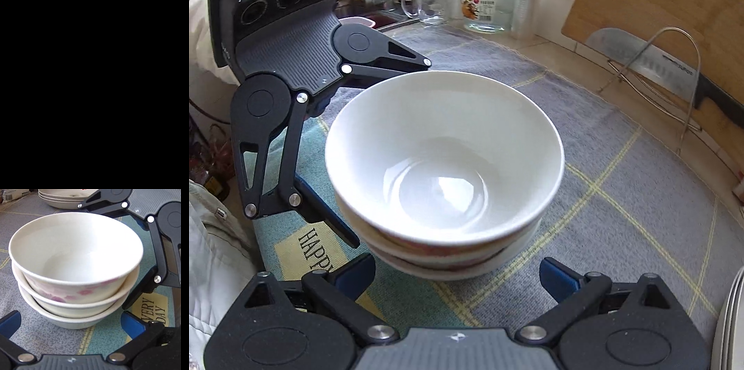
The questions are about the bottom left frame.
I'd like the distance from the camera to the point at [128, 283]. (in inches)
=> 4.5
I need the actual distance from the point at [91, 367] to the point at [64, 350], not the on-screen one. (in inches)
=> 4.0
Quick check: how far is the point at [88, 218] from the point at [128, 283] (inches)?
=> 3.4
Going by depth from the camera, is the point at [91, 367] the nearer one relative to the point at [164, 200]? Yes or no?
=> Yes
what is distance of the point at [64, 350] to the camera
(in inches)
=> 5.7
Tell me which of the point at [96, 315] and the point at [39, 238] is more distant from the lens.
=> point at [39, 238]
